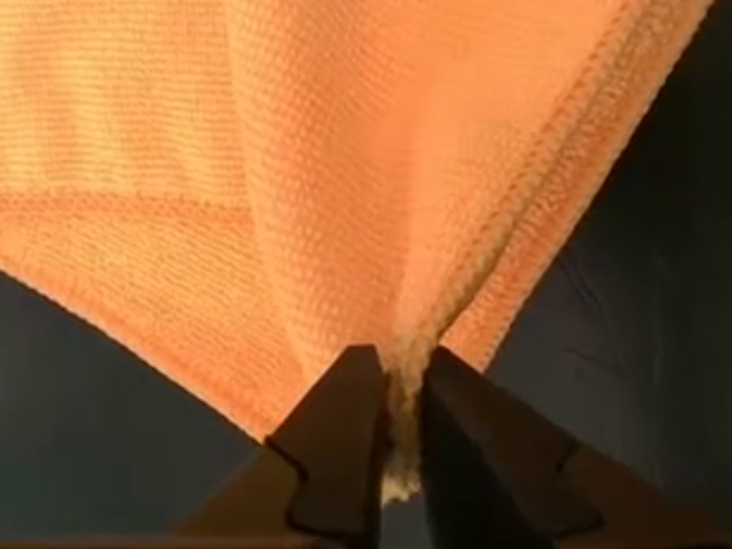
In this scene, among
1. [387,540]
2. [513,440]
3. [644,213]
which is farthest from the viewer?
[387,540]

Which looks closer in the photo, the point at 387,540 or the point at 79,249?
the point at 79,249

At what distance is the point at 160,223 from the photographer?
15.8 cm

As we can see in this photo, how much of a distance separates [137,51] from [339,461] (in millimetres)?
112

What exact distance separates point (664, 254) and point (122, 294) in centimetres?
11.0

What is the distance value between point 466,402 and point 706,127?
8.8cm

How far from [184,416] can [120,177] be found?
70mm

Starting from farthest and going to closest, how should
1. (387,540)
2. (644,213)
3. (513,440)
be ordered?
(387,540)
(644,213)
(513,440)

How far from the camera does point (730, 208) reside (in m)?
0.148

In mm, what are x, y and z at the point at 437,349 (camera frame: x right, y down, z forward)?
(9, 10, 104)

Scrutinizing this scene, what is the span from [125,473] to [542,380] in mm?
117

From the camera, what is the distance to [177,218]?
157 mm

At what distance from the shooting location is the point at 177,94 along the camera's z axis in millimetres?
152

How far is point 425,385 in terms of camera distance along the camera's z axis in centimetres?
9.5

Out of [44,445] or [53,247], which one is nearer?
[53,247]

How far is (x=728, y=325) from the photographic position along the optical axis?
0.509 feet

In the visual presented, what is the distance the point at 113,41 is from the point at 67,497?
0.135 metres

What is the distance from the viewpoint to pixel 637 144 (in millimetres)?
148

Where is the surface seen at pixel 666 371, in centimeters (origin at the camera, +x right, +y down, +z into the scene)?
(6.1, 2.0, 16.1)

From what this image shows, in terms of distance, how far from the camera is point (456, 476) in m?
0.084

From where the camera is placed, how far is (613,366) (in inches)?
6.46

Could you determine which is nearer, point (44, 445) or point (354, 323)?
point (354, 323)

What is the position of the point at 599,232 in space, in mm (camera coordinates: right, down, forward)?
(46, -8, 156)
